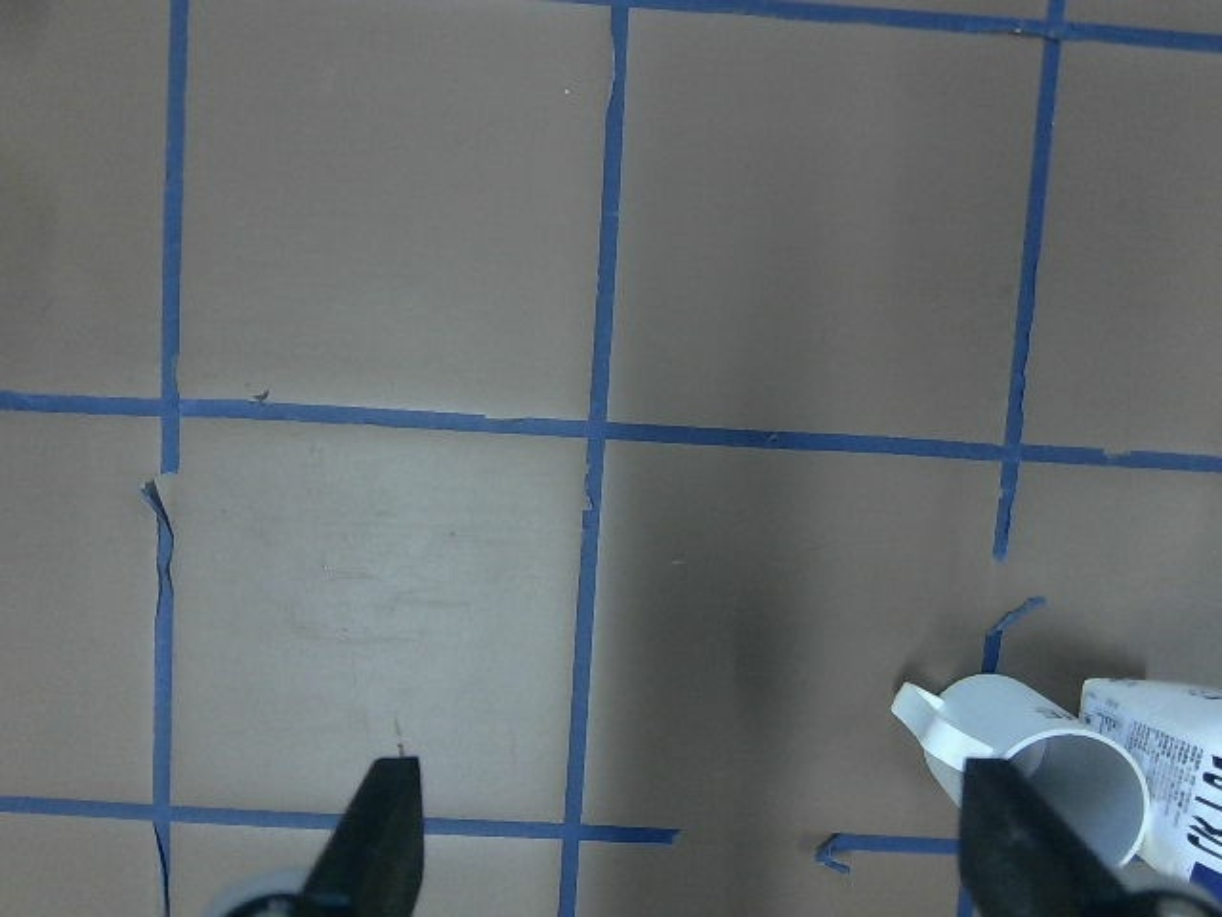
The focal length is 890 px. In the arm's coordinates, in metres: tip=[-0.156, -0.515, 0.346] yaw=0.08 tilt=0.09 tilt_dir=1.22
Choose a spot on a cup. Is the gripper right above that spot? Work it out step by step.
Cup: pixel (986, 717)
Spot straight below the gripper: (621, 540)
Gap right in the picture ≈ 0.189 m
Gap up in the picture ≈ -0.092 m
Picture right, in the arm's axes = (cos(yaw), sin(yaw)) = (cos(0.08), sin(0.08)) = (0.997, 0.080)
Picture up, in the arm's axes = (-sin(yaw), cos(yaw)) = (-0.080, 0.997)
Move = gap right × picture right + gap up × picture up = 0.189 × (0.997, 0.080) + (-0.092) × (-0.080, 0.997) = (0.196, -0.077) m
Target = tip + move = (-0.156, -0.515) + (0.196, -0.077) = (0.040, -0.592) m
Length of the move = √(0.196² + (-0.077)²) = 0.211 m
Lined up (within 0.02 m)? 0.211 ≥ 0.02, so no
